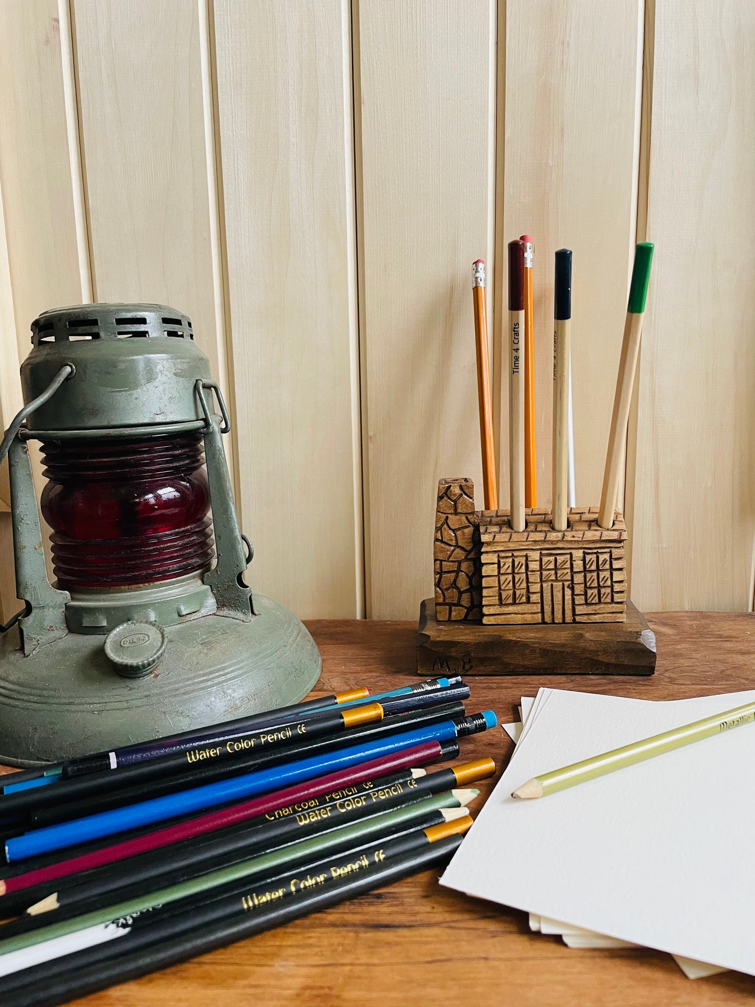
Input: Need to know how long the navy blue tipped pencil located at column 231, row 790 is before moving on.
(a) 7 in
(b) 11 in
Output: (a)
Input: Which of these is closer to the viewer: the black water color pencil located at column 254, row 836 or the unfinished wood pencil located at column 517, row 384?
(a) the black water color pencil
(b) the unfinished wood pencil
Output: (a)
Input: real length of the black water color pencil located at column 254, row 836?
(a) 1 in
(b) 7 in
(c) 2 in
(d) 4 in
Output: (b)
